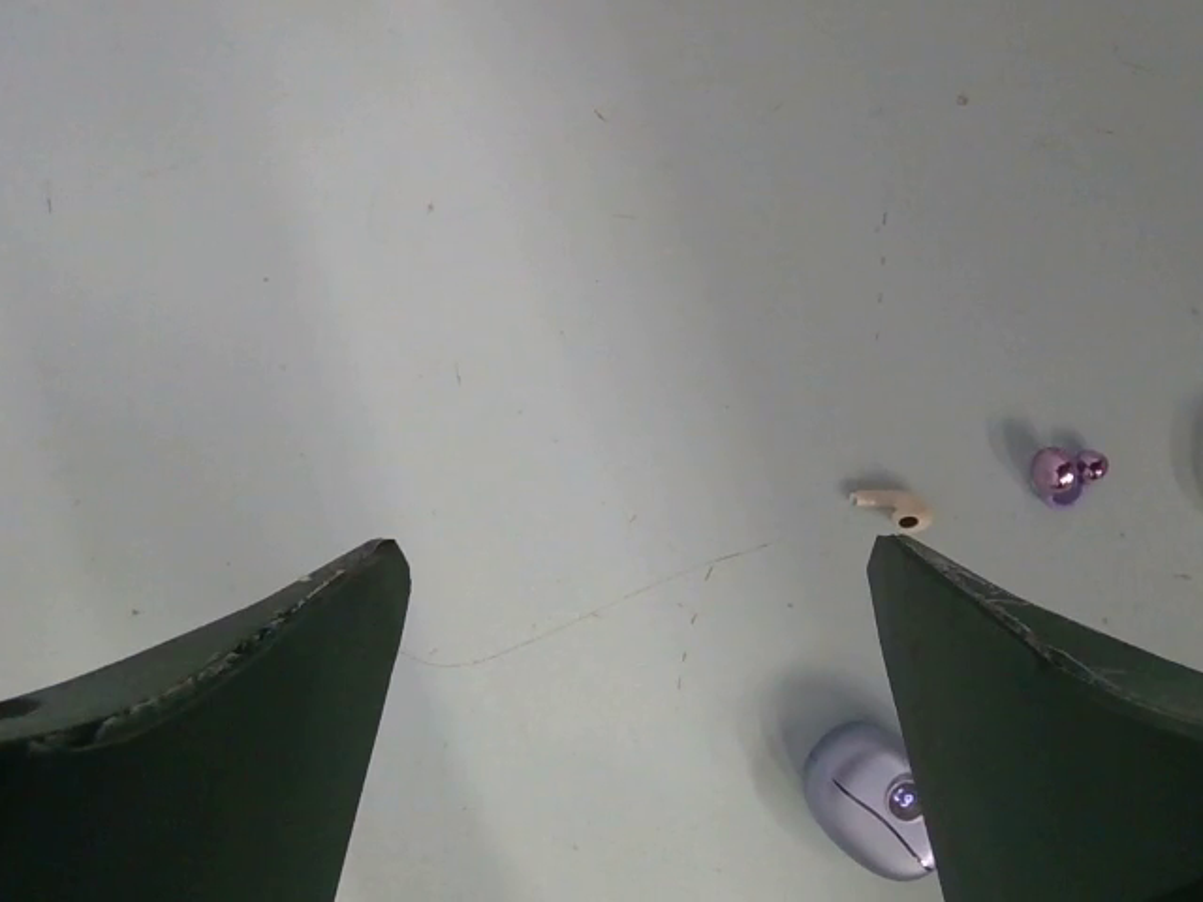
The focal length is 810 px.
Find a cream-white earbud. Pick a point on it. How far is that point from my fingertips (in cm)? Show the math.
Where the fingertips would meet: at (636, 556), depth ≈ 14.9 cm
Cream-white earbud: at (906, 508), depth ≈ 32.0 cm
Forward = object depth − fingertip depth = 32.0 − 14.9 = 17.1 cm
Right of the fingertips ≈ 10.5 cm
Down from the fingertips ≈ 0.3 cm
Straight-line distance = √(forward² + right² + down²) = √(17.1² + 10.5² + 0.3²) = 20.1 cm
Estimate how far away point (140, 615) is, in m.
0.323
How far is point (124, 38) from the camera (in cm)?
31.8
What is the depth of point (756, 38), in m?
0.320
